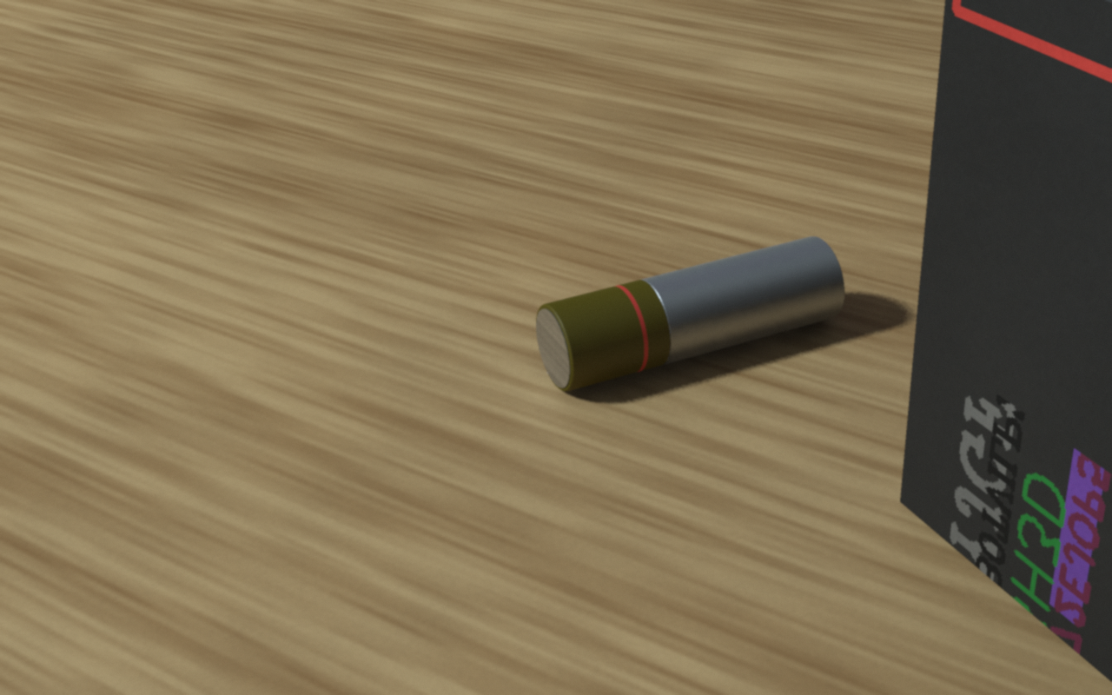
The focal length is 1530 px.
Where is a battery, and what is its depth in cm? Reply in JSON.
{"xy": [688, 312], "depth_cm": 24.2}
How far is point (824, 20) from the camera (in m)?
0.393
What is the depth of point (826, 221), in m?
0.293
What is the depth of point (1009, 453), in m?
0.189
